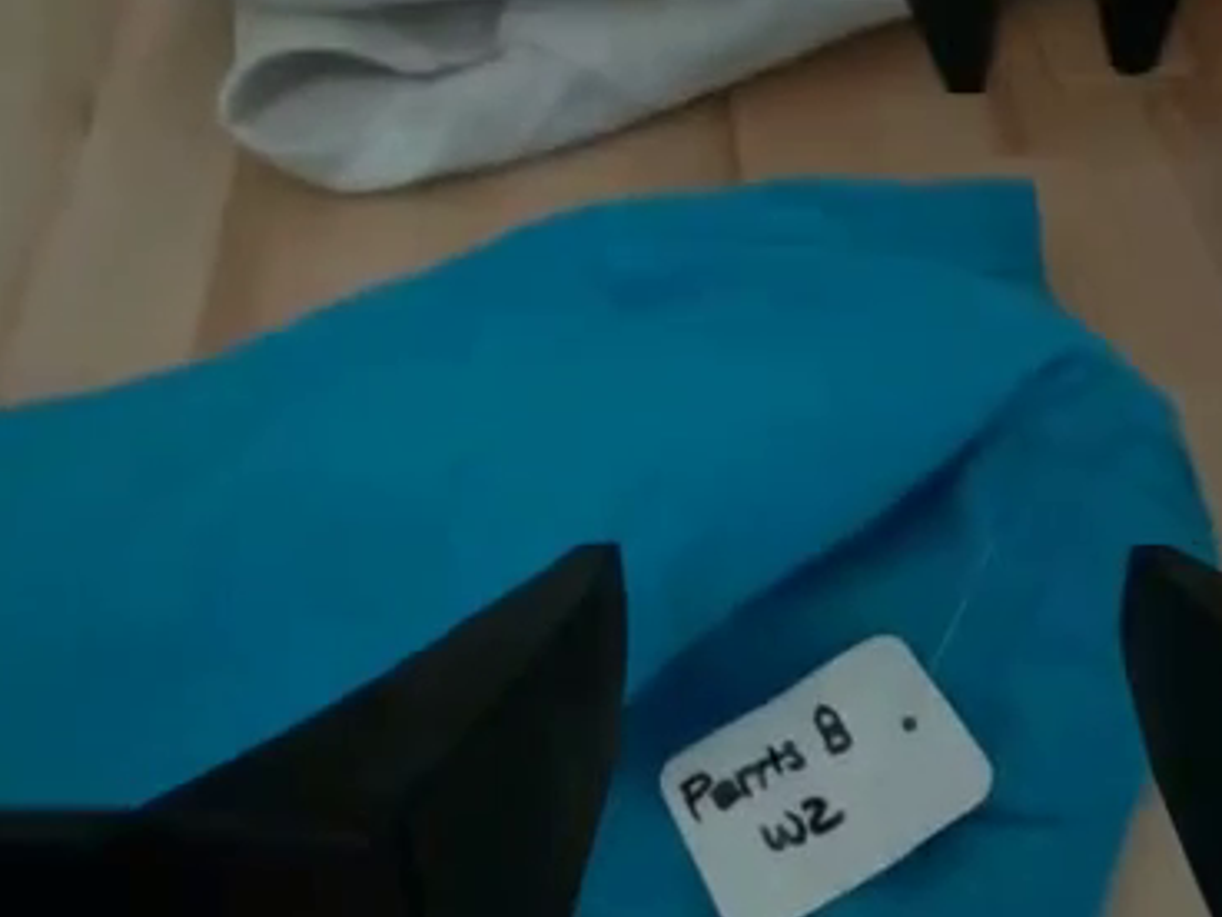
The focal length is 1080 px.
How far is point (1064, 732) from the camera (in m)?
0.19
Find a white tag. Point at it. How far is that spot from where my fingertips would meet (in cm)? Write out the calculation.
Where the fingertips would meet: at (878, 586), depth ≈ 10.9 cm
White tag: at (831, 785), depth ≈ 18.1 cm
Forward = object depth − fingertip depth = 18.1 − 10.9 = 7.2 cm
Right of the fingertips ≈ -0.1 cm
Down from the fingertips ≈ 4.6 cm
Distance = √(forward² + right² + down²) = √(7.2² + (-0.1)² + 4.6²) = 8.5 cm
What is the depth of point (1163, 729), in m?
0.10
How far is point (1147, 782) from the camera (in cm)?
19.1
